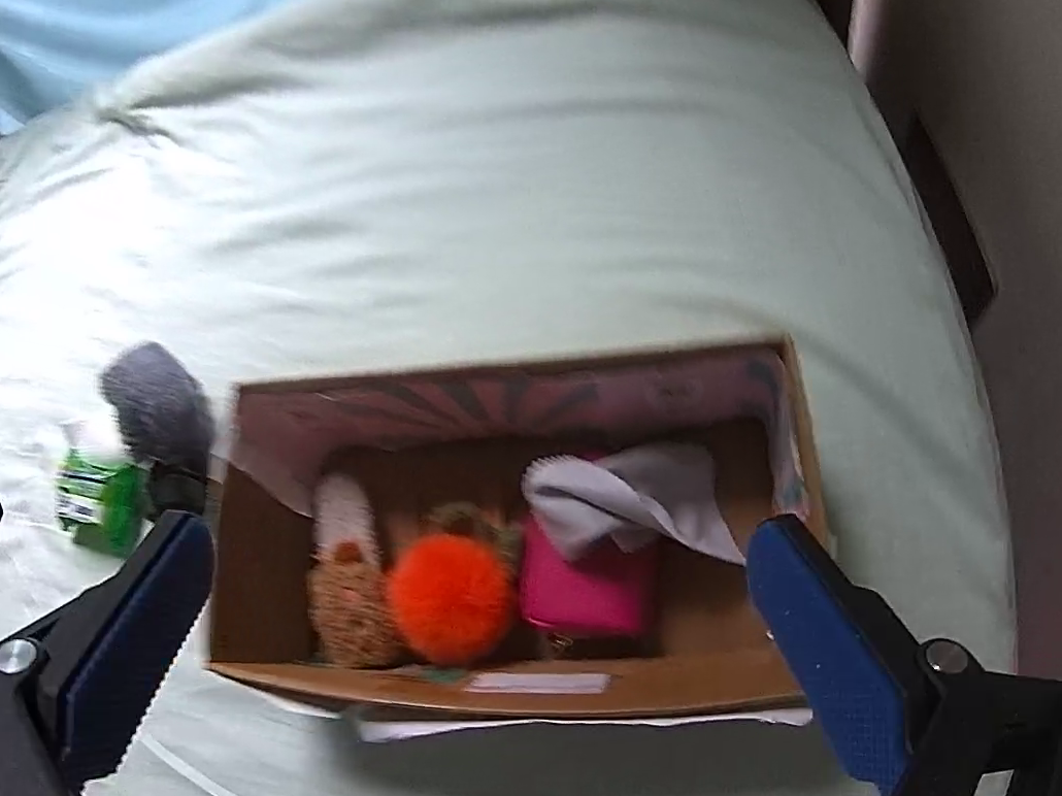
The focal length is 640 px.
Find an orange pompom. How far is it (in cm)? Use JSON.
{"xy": [449, 597], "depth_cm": 32.1}
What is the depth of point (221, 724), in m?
0.373
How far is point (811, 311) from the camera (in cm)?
37.8
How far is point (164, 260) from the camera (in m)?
0.593
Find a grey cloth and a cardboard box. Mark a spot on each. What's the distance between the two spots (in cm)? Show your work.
Grey cloth: pixel (630, 491), depth ~ 30.1 cm
Cardboard box: pixel (681, 677), depth ~ 26.7 cm
Difference in the image plane ~ 9.4 cm
Depth difference = 30.1 - 26.7 = 3.4 cm
Distance = sqrt(difference in the image plane**2 + depth difference**2) = sqrt(9.4**2 + 3.4**2) = 10.0 cm
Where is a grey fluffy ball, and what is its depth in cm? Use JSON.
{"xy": [156, 404], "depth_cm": 44.8}
